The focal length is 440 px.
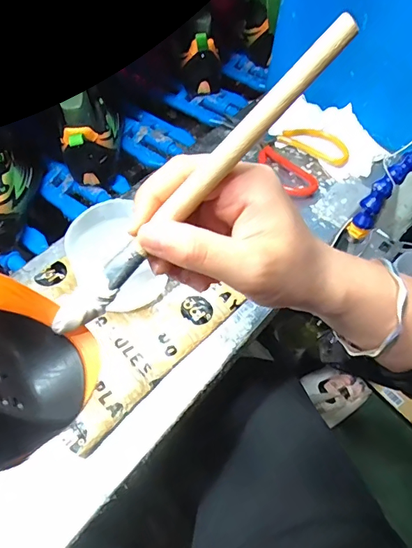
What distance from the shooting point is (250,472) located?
0.501m

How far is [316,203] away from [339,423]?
774mm

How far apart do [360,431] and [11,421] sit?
3.805 feet

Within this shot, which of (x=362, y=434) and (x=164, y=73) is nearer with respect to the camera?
(x=164, y=73)

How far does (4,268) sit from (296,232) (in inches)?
16.66

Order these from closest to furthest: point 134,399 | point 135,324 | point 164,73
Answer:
point 134,399 → point 135,324 → point 164,73

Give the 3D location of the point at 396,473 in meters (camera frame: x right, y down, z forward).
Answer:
(0.481, 0.503, 1.122)

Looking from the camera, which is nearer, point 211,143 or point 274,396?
point 274,396

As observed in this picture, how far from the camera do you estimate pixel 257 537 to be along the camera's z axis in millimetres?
438

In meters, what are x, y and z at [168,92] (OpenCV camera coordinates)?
(-0.067, -0.324, 0.784)

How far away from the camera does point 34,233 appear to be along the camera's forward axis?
1.820 ft

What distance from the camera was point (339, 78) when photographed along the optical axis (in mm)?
632

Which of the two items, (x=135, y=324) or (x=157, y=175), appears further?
(x=135, y=324)

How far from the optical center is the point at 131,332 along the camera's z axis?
43.1cm

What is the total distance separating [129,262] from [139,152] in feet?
1.607

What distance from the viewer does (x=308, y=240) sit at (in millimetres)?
216

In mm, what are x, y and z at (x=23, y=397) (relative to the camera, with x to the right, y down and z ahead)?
(-87, 59, 211)

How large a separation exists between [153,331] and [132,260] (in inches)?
9.07

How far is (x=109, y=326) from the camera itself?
1.425 feet

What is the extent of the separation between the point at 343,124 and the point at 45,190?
44.9 centimetres

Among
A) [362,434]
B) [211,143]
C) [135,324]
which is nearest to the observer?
[135,324]

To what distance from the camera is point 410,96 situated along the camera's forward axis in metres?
0.598

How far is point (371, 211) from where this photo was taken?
1.689 feet
